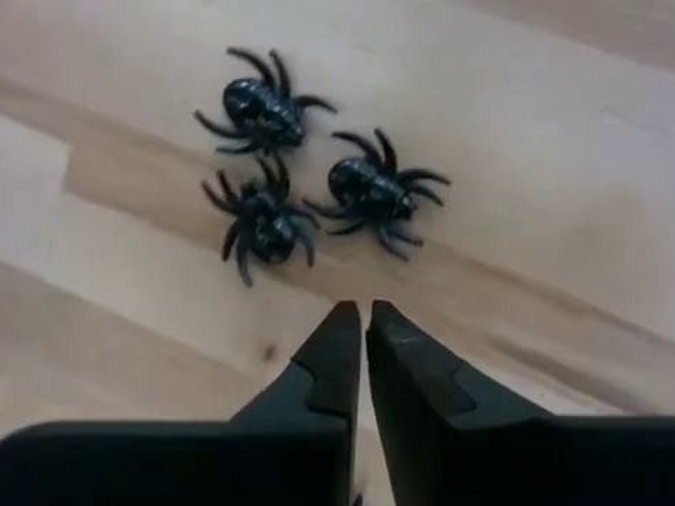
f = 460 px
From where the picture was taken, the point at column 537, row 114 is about 104 millimeters away.
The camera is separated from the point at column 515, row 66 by 103 millimeters.
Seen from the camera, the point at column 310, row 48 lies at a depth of 109 millimeters.
